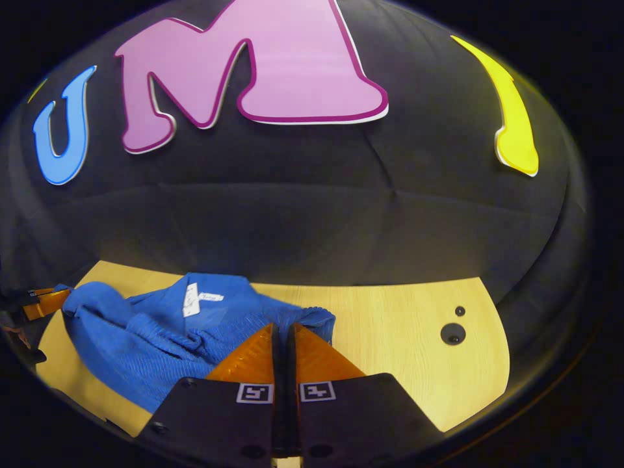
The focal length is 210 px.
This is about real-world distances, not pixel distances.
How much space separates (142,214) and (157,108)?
0.212 m

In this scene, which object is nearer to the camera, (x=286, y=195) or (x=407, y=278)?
(x=286, y=195)

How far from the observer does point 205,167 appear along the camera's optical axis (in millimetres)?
222

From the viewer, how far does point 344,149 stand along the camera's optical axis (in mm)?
208

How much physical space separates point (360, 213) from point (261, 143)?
0.155 m

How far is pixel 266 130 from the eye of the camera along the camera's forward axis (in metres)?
0.193

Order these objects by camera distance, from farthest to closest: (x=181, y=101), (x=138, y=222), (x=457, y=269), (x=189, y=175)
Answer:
(x=457, y=269) > (x=138, y=222) > (x=189, y=175) > (x=181, y=101)

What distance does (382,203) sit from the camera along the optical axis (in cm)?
25.4

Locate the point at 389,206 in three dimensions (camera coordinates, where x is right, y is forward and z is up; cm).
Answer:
(10.2, 25.6, 4.0)

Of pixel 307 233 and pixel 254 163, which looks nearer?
pixel 254 163

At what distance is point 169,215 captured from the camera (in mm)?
274

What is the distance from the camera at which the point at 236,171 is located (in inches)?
8.94

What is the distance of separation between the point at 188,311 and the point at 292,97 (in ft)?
1.313

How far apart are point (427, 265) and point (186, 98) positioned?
0.458m

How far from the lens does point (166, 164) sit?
0.703 feet

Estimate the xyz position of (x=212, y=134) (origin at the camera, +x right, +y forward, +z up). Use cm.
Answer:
(-10.8, 19.3, 13.1)

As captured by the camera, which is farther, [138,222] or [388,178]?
[138,222]

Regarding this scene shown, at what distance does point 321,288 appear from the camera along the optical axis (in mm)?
375

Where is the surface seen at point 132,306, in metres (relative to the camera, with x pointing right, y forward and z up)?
(-0.356, 0.279, -0.168)

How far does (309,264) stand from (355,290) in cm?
11.2

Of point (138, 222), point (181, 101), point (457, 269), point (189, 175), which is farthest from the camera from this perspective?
point (457, 269)

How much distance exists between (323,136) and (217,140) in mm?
120

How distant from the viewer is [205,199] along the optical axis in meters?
0.255
